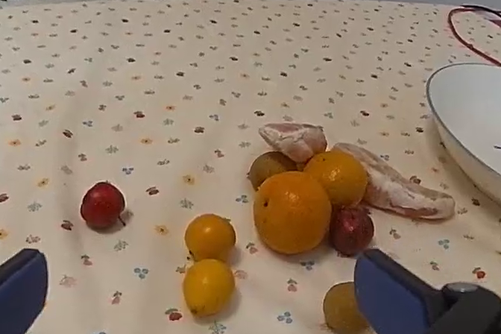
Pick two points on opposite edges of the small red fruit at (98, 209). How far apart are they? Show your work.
Real size ≈ 2.4 cm
Edges: (86, 222), (118, 190)
Size in pixels = √((118 − 86)² + (222 − 190)²) = 45 px
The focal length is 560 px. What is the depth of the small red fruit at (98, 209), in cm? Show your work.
Depth = focal length × real size / size in pixels = 560 × 2.4 / 45 = 29.9 cm
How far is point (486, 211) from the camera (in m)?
0.335
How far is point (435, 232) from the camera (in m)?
0.312
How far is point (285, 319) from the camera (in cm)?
25.1
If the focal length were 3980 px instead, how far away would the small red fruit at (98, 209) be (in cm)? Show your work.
Depth = focal length × real size / size in pixels = 3980 × 2.4 / 45 = 212.3 cm
